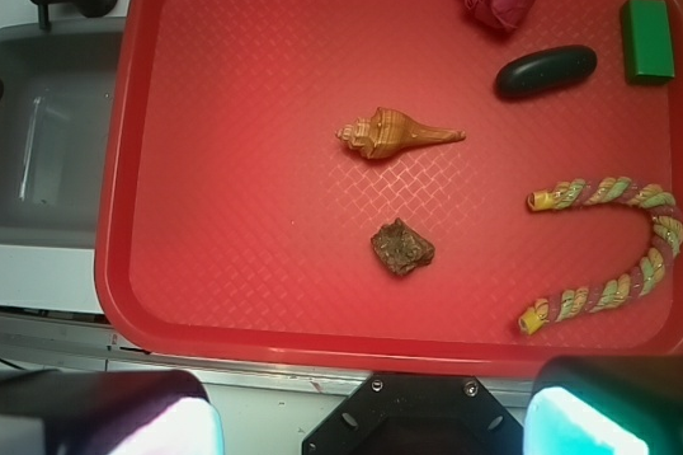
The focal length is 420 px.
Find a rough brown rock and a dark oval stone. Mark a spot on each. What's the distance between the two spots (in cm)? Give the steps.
Rough brown rock: at (401, 248), depth ≈ 27.0 cm
Dark oval stone: at (543, 73), depth ≈ 27.4 cm
Gap across the image ≈ 15.1 cm
Depth gap = 27.4 - 27.0 = 0.4 cm
Distance = √(gap across the image² + depth gap²) = √(15.1² + 0.4²) = 15.1 cm
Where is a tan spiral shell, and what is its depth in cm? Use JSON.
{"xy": [392, 135], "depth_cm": 26.5}
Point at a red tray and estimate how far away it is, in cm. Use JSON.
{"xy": [152, 188], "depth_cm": 29.3}
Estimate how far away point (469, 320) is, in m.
0.277
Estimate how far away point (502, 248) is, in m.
0.281
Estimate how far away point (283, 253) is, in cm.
28.6
